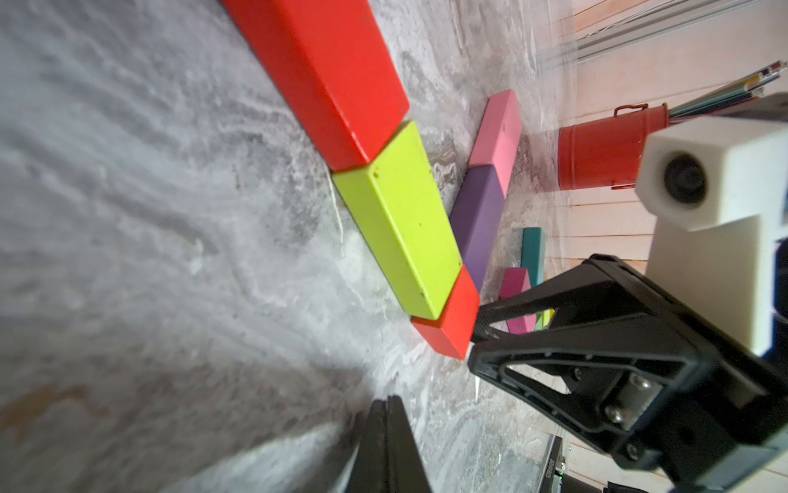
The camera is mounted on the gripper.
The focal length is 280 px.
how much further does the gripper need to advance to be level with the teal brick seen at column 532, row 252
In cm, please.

15.9 centimeters

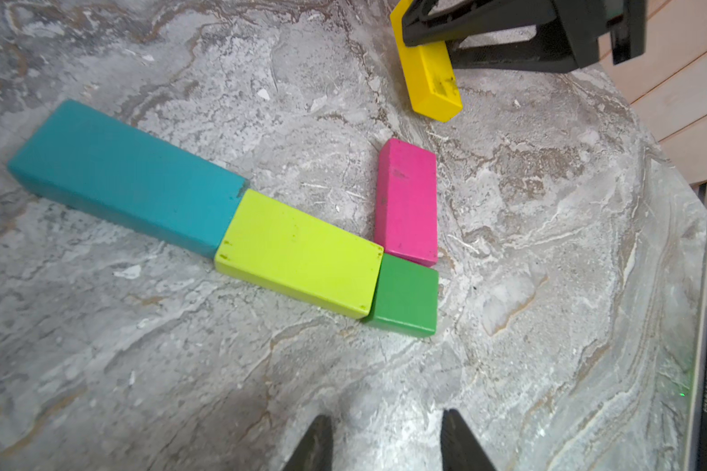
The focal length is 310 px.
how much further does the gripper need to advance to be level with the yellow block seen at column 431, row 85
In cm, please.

12.2 centimeters

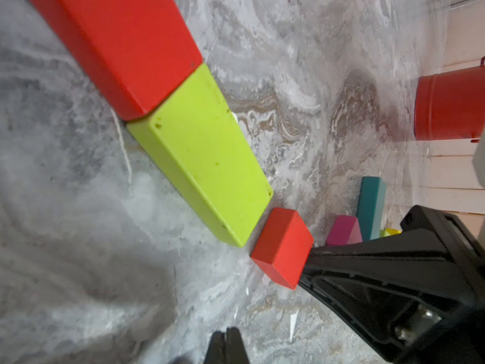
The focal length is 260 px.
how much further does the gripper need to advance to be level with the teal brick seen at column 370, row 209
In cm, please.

13.5 centimeters

